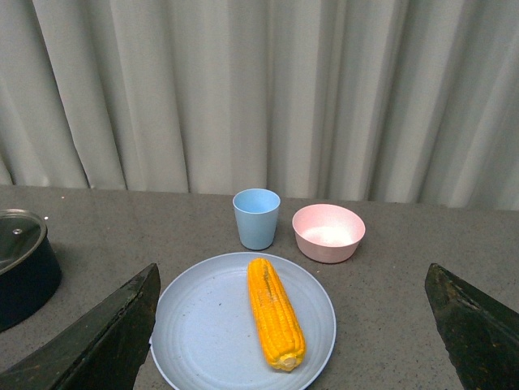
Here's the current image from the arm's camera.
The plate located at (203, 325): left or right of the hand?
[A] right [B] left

B

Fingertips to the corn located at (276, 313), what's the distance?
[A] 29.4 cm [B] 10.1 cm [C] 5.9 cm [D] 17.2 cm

A

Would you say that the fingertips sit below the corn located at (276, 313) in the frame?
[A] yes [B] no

B

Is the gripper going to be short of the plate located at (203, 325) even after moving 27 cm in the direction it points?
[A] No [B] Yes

A

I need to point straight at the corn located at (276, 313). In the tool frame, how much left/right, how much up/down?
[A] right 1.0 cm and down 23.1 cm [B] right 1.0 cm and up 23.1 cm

A

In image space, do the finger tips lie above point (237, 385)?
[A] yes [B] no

A

